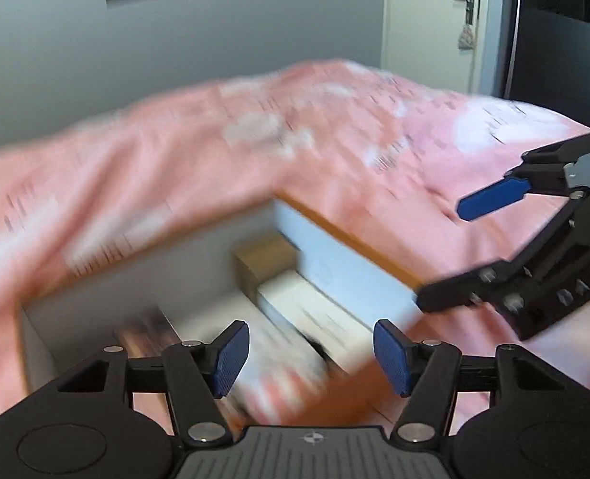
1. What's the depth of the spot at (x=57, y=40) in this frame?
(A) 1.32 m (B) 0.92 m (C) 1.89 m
(A)
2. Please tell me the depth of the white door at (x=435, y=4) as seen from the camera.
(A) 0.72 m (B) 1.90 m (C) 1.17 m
(B)
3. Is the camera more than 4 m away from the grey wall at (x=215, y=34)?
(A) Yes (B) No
(B)
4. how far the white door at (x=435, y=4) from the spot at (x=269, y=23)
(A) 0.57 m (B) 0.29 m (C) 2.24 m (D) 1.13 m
(D)
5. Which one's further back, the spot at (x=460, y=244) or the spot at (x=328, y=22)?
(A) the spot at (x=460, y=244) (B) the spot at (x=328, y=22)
(B)
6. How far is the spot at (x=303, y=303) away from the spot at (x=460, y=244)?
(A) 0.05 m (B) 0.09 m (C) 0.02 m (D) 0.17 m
(D)
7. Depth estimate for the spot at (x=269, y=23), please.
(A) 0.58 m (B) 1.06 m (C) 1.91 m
(C)
